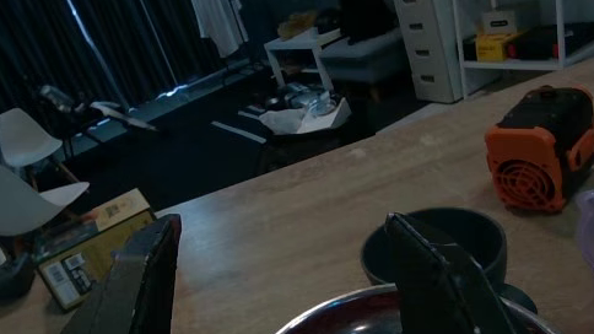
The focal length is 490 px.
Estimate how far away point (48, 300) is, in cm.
56.7
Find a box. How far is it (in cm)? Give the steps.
Pixel: (74, 257)
Opposite edges: (43, 281), (154, 217)
Size in pixels = sqrt((154 - 43)^2 + (281 - 217)^2) = 128 px
Real size: about 13.1 cm
Distance from the camera = focal length * real size / size in pixels = 490 * 13.1 / 128 = 50.1 cm
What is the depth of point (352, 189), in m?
0.548
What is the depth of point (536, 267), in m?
0.344
